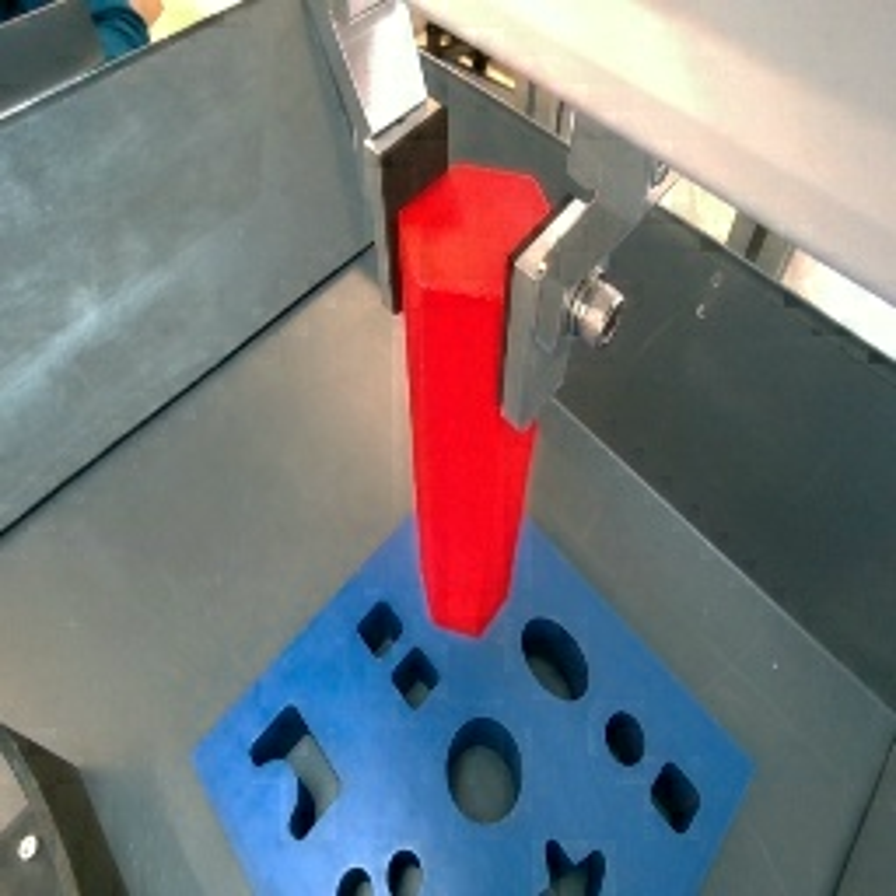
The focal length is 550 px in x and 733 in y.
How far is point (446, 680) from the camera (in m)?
0.328
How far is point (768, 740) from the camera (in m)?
0.356
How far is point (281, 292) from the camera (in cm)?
52.8
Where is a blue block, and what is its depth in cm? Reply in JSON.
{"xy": [600, 764], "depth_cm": 30.6}
